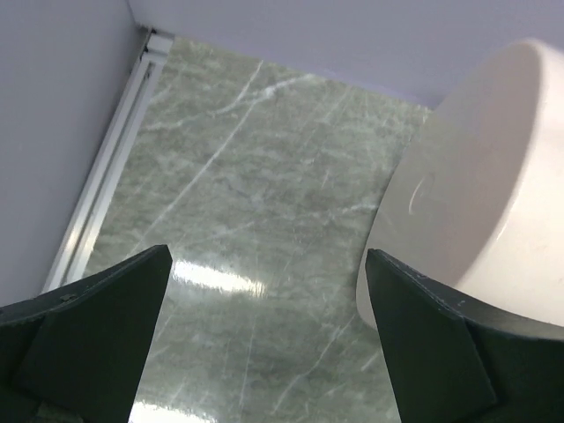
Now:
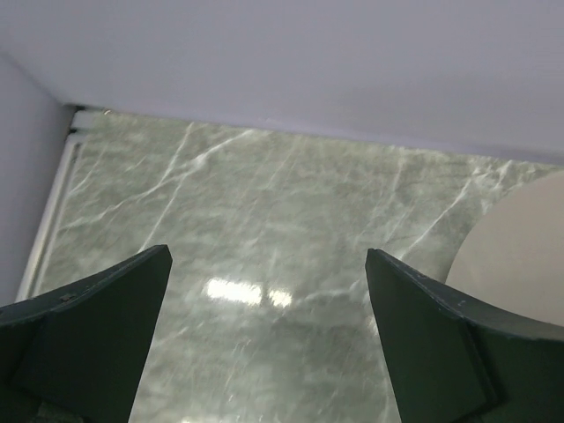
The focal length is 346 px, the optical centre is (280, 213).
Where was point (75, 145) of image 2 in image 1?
[149, 64]
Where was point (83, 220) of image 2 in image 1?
[162, 125]
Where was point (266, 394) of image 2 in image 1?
[317, 277]
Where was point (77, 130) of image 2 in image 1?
[150, 51]
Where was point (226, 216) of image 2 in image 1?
[289, 138]
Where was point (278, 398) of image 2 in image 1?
[326, 281]
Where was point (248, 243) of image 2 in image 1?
[307, 162]
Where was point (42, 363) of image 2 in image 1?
on the gripper
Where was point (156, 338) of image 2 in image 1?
[226, 228]
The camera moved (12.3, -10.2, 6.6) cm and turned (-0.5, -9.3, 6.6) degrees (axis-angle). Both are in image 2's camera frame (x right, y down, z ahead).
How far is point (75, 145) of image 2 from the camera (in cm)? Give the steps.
In image 1: (149, 64)
Lens distortion: small
Corrected for the turn = (149, 64) rotated by (0.5, 9.3, -6.6) degrees = (194, 80)
Shift in x = 194 - 75 = 119 px
Pixels from centre = 194 - 280 = -86 px
Depth = (focal length * move right - pixels from centre * move ahead) / shift = (346 * 12.3 - (-86) * 6.6) / 119 = (4255.8 - (-567.6)) / 119 = 4823.4 / 119 = 40.5 cm
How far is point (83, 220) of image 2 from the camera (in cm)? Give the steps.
In image 1: (162, 125)
Lens distortion: small
Corrected for the turn = (162, 125) rotated by (0.5, 9.3, -6.6) degrees = (213, 136)
Shift in x = 213 - 83 = 130 px
Pixels from centre = 213 - 280 = -67 px
Depth = (focal length * move right - pixels from centre * move ahead) / shift = (346 * 12.3 - (-67) * 6.6) / 130 = (4255.8 - (-442.2)) / 130 = 4698 / 130 = 36.1 cm
